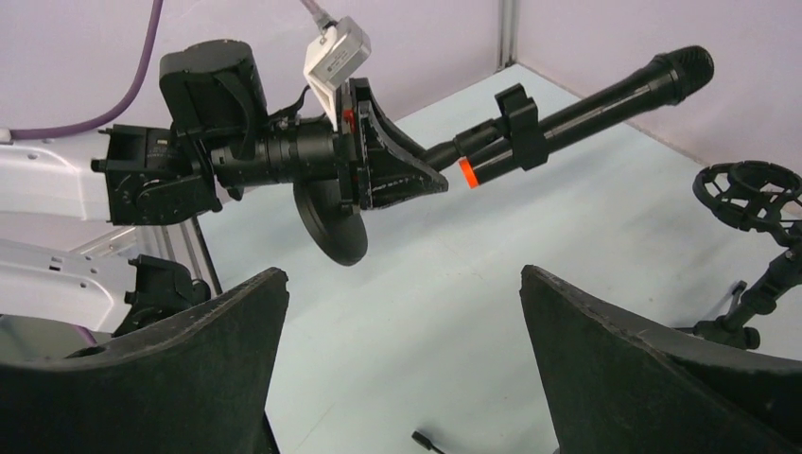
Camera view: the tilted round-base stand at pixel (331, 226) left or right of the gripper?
left
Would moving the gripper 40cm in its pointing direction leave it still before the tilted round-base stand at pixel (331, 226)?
No.
